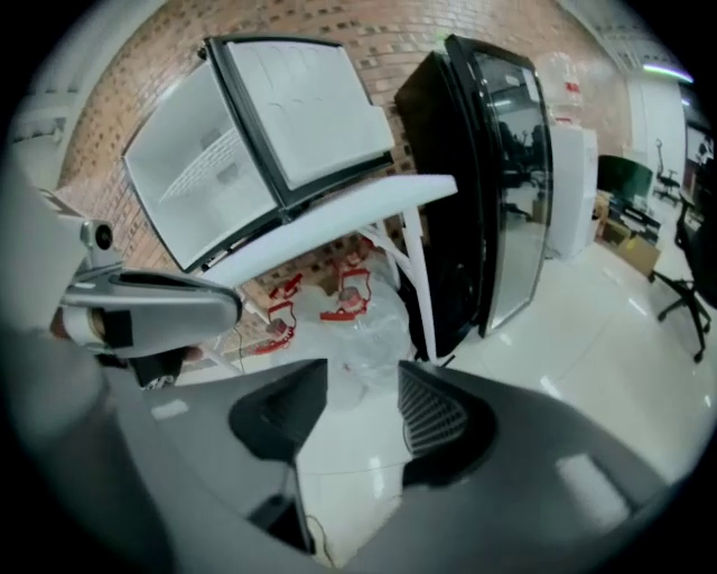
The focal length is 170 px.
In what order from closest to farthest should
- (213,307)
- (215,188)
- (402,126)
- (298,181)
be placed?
(213,307)
(298,181)
(215,188)
(402,126)

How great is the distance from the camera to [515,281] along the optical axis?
21.37 inches

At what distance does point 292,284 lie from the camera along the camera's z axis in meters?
0.65

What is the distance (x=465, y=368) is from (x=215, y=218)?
117.4 cm

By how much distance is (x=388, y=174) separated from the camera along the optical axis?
68.1 cm

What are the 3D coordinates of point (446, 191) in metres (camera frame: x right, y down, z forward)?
(0.102, -0.107, 0.177)

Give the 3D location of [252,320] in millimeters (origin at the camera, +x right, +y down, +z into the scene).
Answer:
(-734, 267, 1011)

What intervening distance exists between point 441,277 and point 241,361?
61.30 inches

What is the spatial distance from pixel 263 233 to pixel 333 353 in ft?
1.36

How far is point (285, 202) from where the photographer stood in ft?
0.99

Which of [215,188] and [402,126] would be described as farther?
[402,126]

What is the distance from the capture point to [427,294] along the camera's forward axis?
423 millimetres

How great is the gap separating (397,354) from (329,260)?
22.58 inches

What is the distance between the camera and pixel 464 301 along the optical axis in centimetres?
58.8

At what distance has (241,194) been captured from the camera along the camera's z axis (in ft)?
1.54

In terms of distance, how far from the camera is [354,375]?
2.097ft

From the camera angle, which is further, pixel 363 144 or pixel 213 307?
pixel 363 144

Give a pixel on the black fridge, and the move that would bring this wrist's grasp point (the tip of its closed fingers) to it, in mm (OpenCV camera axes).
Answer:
(482, 181), offset (340, -328, 263)
